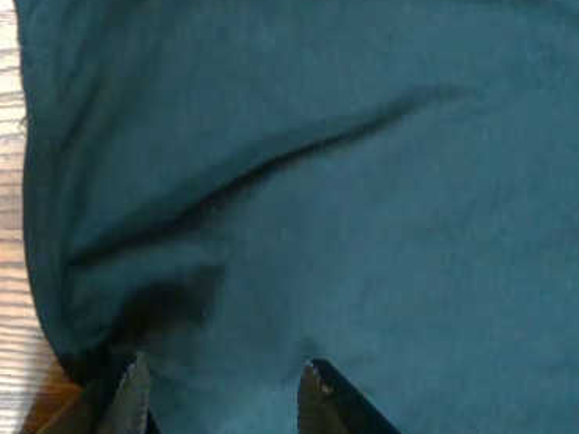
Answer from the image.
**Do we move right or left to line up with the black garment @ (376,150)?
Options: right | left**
right

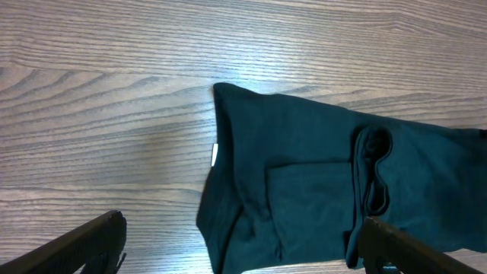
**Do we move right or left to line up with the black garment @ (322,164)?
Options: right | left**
right

